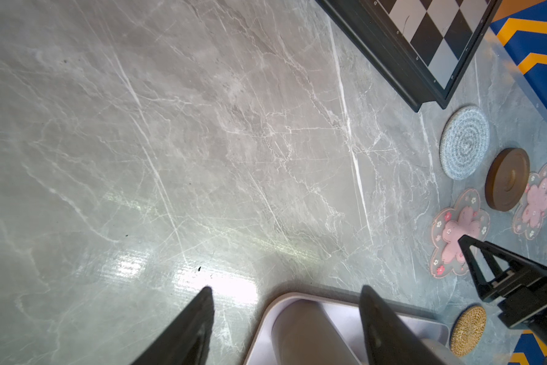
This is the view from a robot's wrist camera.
The gap between the jaw tips and the pink flower at (467, 227) is about 41.8 centimetres.
